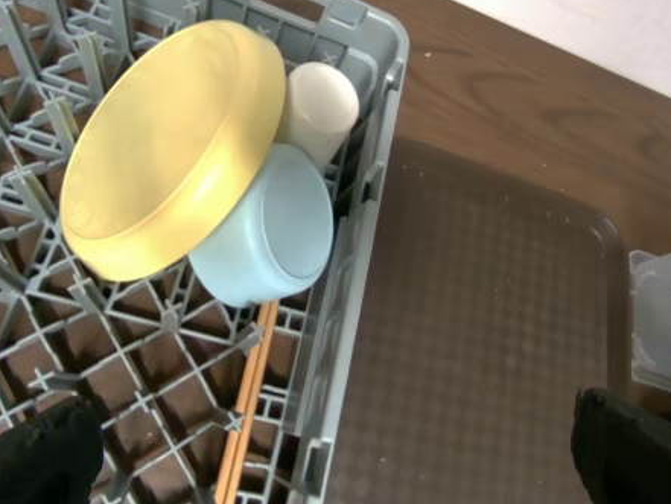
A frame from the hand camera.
Which of the point at [133, 96] or the point at [370, 322] is the shorter distance from the camera? the point at [133, 96]
Can you see whether the point at [651, 363] or the point at [146, 37] is farther from the camera? the point at [651, 363]
Say which is more distant from the camera: the point at [90, 35] or the point at [651, 191]. the point at [651, 191]
How far from the camera would you say the point at [589, 206] is? 52.1 cm
Q: distance between the point at [370, 322] and the point at [146, 37]? 31.0 cm
